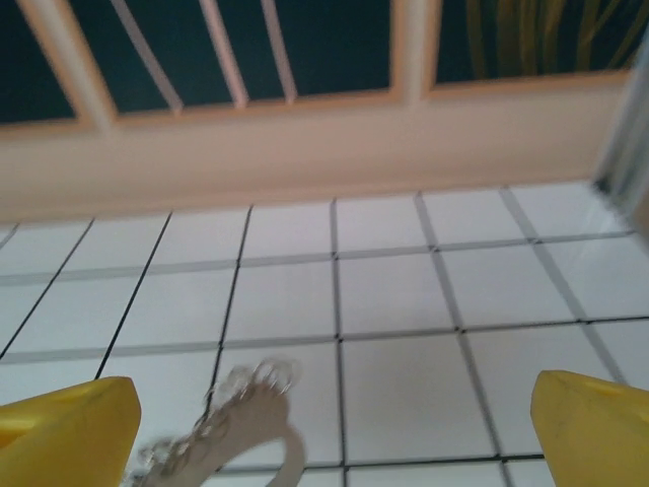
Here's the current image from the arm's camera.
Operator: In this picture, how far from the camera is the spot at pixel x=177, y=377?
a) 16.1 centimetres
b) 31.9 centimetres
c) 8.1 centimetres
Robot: b) 31.9 centimetres
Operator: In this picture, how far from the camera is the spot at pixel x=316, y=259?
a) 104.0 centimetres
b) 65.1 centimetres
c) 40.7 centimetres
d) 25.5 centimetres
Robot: c) 40.7 centimetres
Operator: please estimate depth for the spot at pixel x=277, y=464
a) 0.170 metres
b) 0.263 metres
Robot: b) 0.263 metres
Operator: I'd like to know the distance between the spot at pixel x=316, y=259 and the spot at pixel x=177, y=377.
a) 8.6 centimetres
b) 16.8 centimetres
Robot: b) 16.8 centimetres
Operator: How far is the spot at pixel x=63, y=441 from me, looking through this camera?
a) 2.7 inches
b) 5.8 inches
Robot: a) 2.7 inches
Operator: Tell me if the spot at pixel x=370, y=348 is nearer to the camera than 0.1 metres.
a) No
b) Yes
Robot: a) No
